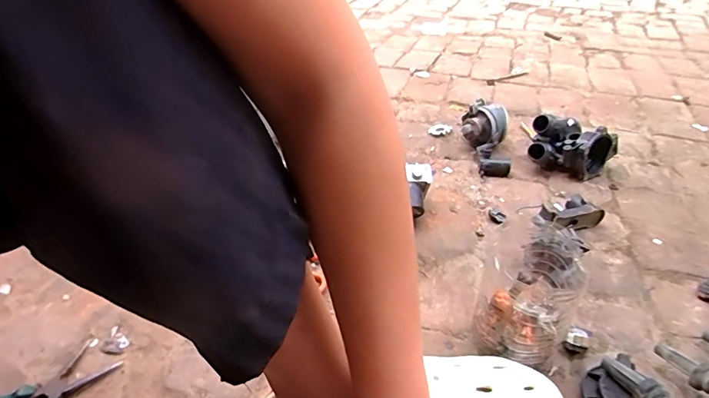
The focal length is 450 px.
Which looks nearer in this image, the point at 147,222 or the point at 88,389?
the point at 147,222

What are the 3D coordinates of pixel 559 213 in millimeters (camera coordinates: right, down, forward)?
(344, 24, 750)

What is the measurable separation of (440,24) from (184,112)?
2.000 meters

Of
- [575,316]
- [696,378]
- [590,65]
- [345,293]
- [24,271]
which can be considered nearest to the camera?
[345,293]

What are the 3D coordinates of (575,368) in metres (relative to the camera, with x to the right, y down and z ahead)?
(0.267, 0.205, 0.540)

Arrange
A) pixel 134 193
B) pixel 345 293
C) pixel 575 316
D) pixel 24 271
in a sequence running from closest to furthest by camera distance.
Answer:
pixel 134 193, pixel 345 293, pixel 575 316, pixel 24 271

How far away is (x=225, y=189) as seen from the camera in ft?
0.686

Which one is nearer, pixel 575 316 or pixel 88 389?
pixel 88 389

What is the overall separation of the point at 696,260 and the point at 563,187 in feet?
0.799

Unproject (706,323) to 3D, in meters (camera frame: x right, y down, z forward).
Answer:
(0.449, 0.158, 0.570)

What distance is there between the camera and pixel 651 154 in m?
0.943

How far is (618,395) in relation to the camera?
0.466 metres

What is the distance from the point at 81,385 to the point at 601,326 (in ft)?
2.091

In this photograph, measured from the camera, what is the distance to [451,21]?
195.9 cm

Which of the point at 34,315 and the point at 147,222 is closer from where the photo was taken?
the point at 147,222

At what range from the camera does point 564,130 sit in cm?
88.9

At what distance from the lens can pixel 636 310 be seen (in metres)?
0.598

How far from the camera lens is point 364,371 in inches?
10.73

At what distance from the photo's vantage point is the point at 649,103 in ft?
3.856

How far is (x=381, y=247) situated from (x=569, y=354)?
1.347 ft

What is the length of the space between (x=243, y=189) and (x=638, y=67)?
5.224 feet

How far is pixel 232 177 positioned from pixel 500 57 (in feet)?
5.009

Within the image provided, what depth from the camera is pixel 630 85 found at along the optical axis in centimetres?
127.6
